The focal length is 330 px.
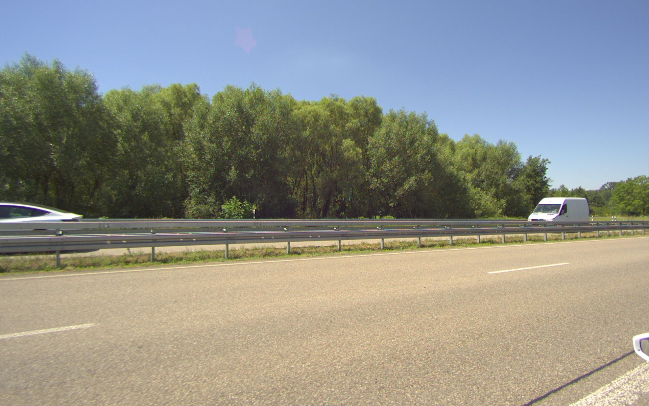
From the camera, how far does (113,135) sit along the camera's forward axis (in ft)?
78.1

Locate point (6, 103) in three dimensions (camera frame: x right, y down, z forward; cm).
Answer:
(-2117, -649, 2197)

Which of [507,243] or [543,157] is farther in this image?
[543,157]

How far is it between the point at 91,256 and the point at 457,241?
13.9 meters

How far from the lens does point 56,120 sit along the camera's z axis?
22.0 metres

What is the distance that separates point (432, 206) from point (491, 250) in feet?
86.9

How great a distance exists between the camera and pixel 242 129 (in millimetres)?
28734

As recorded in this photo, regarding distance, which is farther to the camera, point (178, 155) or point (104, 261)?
point (178, 155)

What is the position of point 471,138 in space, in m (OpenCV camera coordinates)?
(24.89, -11.12, 57.36)

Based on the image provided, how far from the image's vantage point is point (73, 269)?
729 centimetres

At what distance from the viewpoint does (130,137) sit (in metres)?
28.3

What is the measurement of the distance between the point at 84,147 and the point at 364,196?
28189mm

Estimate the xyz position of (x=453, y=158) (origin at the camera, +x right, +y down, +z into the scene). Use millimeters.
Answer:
(18601, -6572, 48995)

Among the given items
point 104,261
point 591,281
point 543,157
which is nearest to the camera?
point 591,281

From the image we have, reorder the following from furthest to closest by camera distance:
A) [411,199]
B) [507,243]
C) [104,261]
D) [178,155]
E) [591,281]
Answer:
1. [411,199]
2. [178,155]
3. [507,243]
4. [104,261]
5. [591,281]

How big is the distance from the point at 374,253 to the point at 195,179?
1151 inches

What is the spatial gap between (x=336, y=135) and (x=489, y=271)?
101 feet

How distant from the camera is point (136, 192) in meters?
23.6

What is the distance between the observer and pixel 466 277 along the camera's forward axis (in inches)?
285

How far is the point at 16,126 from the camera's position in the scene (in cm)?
2095

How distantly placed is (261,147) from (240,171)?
3.52 metres

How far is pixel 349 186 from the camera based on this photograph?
35030 millimetres

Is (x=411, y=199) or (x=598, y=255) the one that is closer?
(x=598, y=255)
